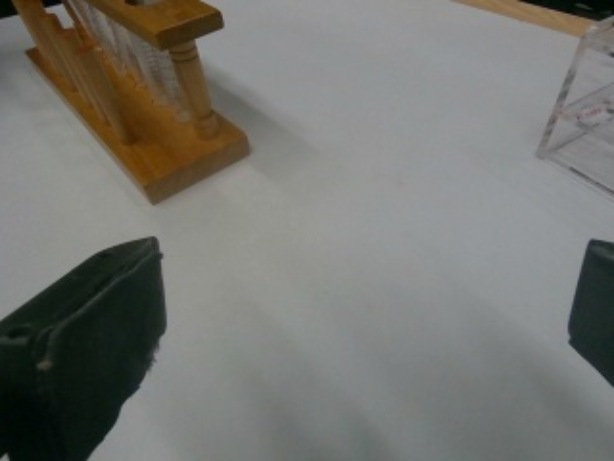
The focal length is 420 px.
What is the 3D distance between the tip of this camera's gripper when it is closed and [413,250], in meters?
0.096

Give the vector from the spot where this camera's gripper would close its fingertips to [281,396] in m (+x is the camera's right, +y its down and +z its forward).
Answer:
(-0.023, 0.056, 0.046)

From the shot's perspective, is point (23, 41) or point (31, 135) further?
point (23, 41)

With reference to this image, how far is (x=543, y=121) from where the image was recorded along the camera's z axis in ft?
0.863

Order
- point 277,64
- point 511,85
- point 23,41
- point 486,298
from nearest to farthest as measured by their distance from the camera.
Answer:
point 486,298
point 511,85
point 277,64
point 23,41

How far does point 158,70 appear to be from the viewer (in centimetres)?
24.2

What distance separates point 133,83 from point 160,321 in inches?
10.66

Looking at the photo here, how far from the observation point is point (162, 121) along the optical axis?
0.267 metres

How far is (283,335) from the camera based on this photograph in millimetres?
175

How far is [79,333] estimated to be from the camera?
0.062 m

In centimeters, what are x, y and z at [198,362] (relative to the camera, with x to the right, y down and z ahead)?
(-4.4, 5.3, 17.1)

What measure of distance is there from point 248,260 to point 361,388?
0.271ft

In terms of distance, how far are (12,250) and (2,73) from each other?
0.235 m

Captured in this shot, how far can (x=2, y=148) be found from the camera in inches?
11.39

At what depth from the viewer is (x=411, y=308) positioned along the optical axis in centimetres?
17.9

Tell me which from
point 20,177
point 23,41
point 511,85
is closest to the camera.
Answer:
point 20,177

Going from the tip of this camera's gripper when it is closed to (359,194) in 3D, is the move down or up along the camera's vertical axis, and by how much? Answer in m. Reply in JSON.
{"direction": "up", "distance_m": 0.026}

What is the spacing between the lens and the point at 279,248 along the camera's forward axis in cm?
20.9

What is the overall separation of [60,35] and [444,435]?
0.881 feet

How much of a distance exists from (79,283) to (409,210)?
0.576 ft

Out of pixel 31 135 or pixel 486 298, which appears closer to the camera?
pixel 486 298

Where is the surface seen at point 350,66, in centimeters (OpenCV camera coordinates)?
(3.5, -13.2, 33.3)

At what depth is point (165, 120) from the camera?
0.269 metres

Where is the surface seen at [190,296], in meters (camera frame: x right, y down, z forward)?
(-0.053, 0.030, 0.193)

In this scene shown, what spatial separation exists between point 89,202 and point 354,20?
29.2 centimetres

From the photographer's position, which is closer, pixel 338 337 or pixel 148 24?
pixel 338 337

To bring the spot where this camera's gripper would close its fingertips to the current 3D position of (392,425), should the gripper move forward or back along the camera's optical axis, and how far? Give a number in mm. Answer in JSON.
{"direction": "forward", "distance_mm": 35}
